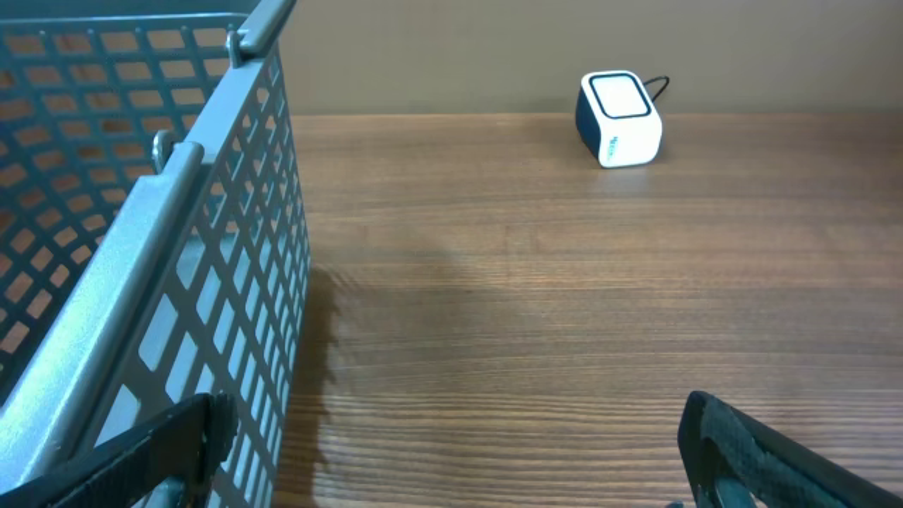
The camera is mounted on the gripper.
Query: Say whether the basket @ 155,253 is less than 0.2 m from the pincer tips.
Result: yes
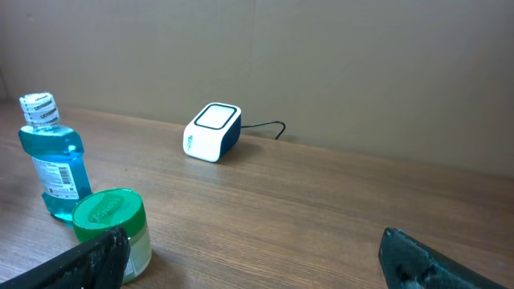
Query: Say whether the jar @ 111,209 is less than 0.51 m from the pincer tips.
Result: yes
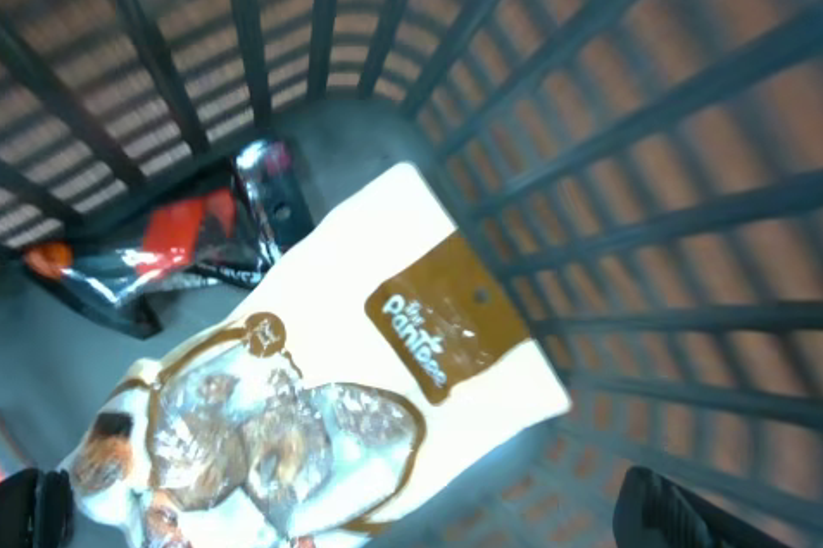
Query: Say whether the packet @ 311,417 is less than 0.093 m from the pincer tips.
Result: no
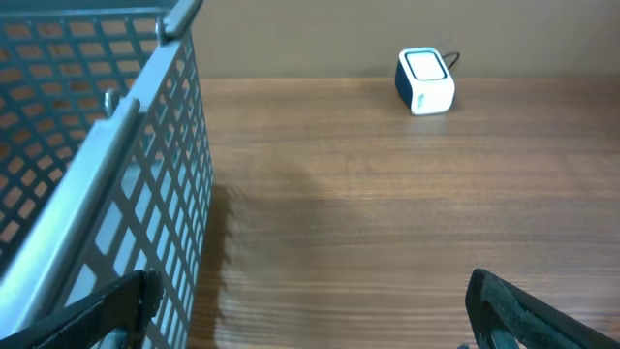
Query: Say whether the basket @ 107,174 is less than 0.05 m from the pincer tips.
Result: no
